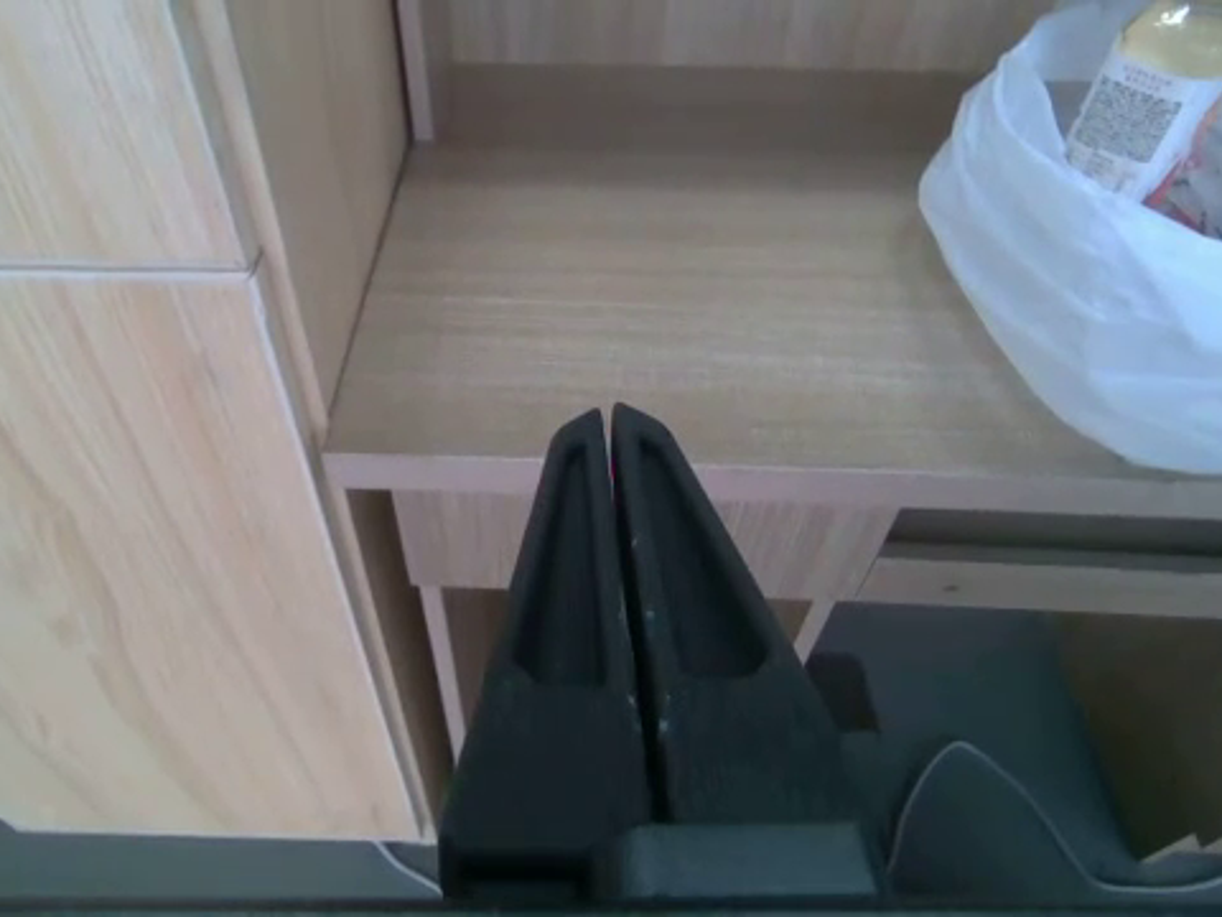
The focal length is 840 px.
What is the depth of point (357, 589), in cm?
53.8
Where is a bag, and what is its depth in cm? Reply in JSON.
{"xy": [1162, 327], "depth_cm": 38.7}
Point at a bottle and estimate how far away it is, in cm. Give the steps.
Position in the image: (1182, 49)
Opposite edges: (1112, 53), (1212, 114)
Size in the image = √((1212 − 1112)² + (114 − 53)²) = 117 px
True size ≈ 6.6 cm
Depth = focal length × true size ÷ size in the image = 840 × 6.6 ÷ 117 = 47.4 cm
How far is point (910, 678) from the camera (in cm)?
100.6
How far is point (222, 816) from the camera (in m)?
0.775
